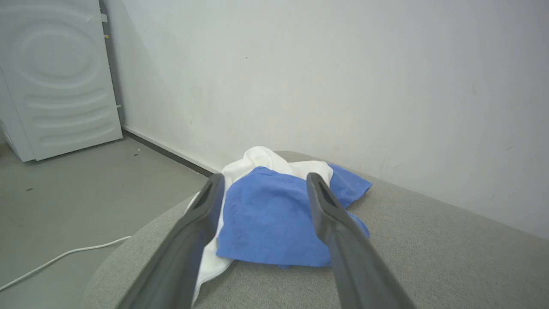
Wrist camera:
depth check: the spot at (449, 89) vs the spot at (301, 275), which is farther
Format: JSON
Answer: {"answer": "spot at (449, 89)"}
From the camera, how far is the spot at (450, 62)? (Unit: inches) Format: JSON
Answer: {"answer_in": 18.7}
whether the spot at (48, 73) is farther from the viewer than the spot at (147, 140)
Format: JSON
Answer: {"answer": false}
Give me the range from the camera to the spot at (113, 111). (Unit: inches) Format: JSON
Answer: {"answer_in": 53.3}
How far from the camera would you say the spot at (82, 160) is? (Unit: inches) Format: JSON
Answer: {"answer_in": 48.0}
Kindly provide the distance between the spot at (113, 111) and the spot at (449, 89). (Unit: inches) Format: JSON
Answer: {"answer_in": 67.7}
